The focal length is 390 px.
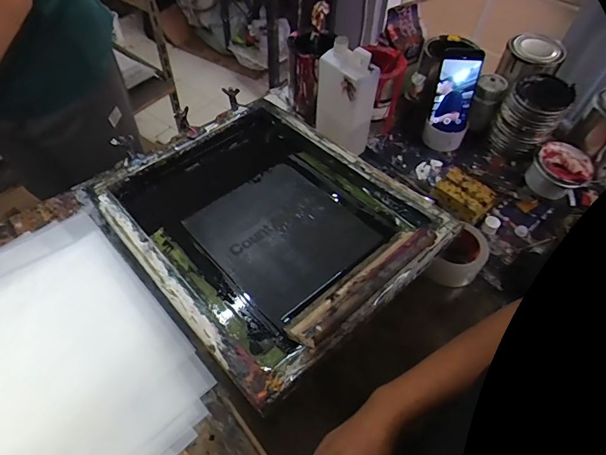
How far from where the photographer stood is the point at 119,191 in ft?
2.23

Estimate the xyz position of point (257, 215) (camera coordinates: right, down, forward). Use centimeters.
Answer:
(-8.0, -2.1, 68.3)

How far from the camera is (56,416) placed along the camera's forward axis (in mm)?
511

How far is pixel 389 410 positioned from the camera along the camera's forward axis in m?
0.44

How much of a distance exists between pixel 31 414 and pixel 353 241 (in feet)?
1.67

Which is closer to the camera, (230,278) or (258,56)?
(230,278)

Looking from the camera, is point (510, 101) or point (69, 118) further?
point (69, 118)

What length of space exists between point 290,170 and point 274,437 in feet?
1.61

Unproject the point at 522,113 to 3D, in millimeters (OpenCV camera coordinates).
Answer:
(404, -211, 718)

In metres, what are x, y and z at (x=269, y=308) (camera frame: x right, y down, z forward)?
(-0.049, 0.117, 0.562)

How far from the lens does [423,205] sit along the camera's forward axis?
0.62 m

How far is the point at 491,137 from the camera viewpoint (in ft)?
2.64

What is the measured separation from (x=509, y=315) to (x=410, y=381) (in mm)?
140

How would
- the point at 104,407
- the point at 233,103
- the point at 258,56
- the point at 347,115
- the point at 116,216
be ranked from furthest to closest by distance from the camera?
the point at 258,56, the point at 233,103, the point at 347,115, the point at 116,216, the point at 104,407

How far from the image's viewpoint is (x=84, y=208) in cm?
71.8

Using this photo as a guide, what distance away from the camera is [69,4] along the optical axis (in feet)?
2.41

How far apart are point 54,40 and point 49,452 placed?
0.70 m

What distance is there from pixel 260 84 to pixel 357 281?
198.5 centimetres

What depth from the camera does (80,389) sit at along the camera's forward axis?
532 mm

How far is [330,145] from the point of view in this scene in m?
0.73

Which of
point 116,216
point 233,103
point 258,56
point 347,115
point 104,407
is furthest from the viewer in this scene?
point 258,56

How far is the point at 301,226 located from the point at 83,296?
1.192 feet

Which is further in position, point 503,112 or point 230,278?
point 503,112
